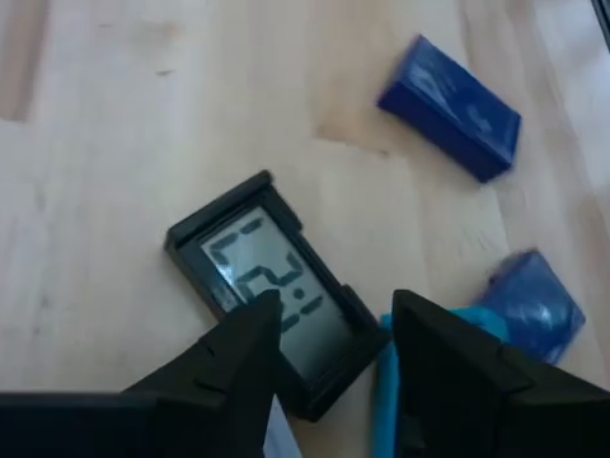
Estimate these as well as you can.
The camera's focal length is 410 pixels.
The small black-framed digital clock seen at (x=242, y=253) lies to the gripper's left.
